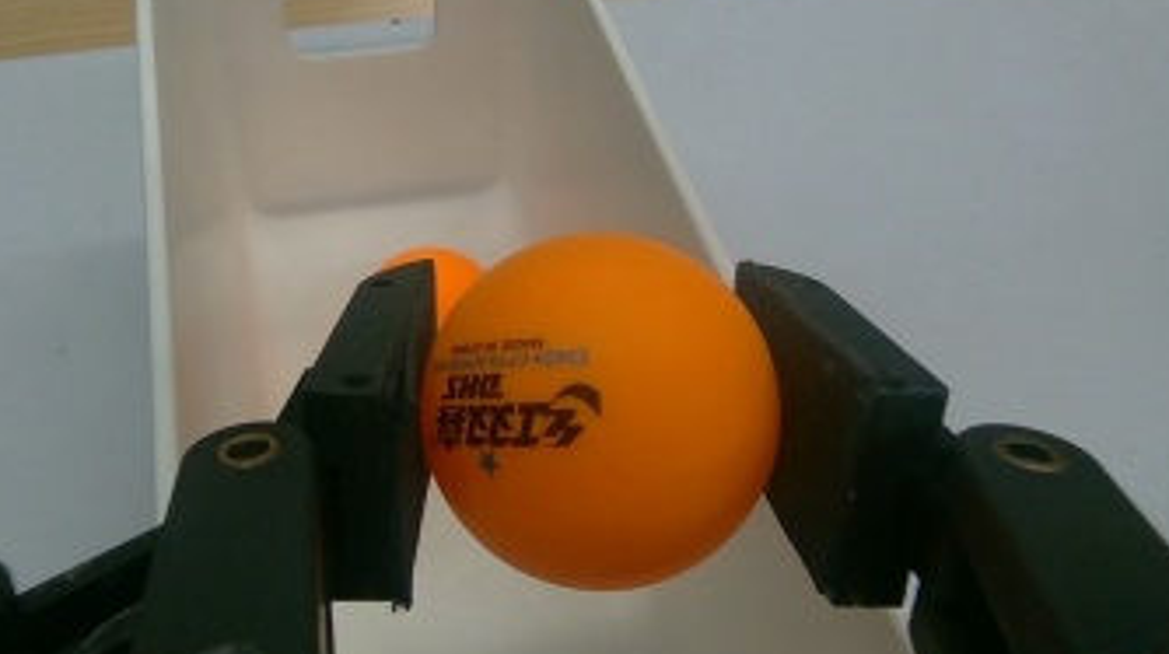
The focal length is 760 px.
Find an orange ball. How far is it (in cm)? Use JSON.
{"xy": [603, 396], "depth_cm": 8.0}
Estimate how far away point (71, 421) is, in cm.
21.4
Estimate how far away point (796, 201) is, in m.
0.276
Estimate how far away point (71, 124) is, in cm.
27.1
